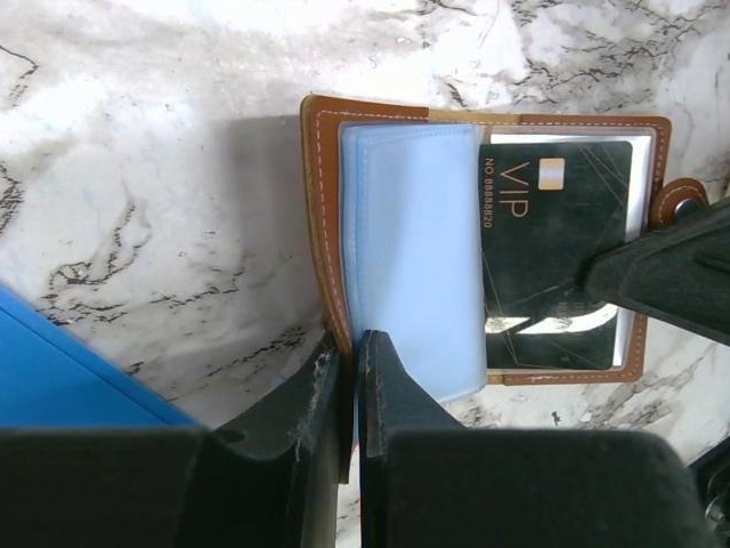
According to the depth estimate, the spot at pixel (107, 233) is 12 centimeters from the camera.
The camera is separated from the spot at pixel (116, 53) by 12 centimeters.
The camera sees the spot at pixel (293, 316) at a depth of 15 centimeters.
